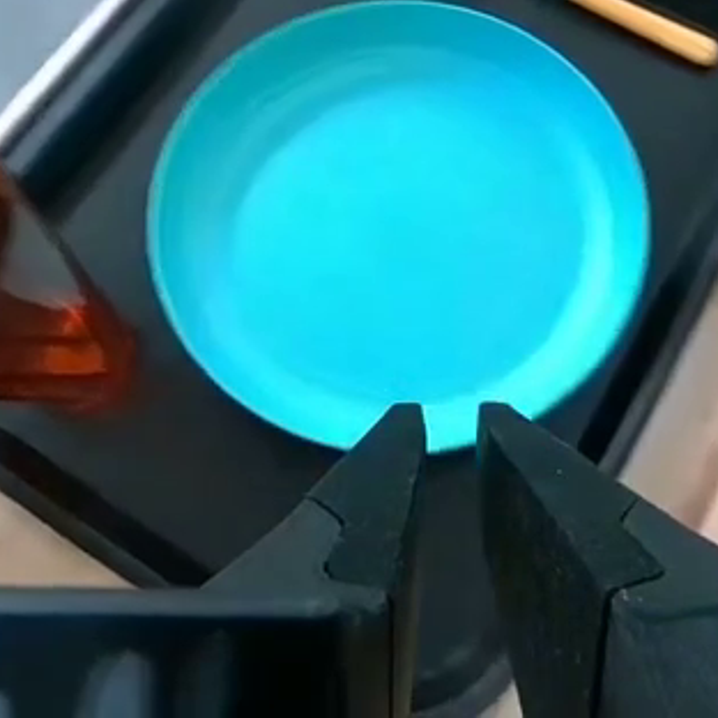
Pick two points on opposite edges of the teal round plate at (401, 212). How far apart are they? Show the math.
Physical size ≈ 25.3 cm
Edges: (148, 226), (647, 226)
Size in pixels = 647 - 148 = 499 px
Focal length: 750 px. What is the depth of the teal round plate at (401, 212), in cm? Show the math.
Depth = focal length · physical size / size in pixels = 750 · 25.3 / 499 = 38.0 cm
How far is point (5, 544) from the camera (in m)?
0.361
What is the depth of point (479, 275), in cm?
40.0
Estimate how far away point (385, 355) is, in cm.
38.6
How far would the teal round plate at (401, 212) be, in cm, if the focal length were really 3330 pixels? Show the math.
Depth = focal length · physical size / size in pixels = 3330 · 25.3 / 499 = 168.8 cm
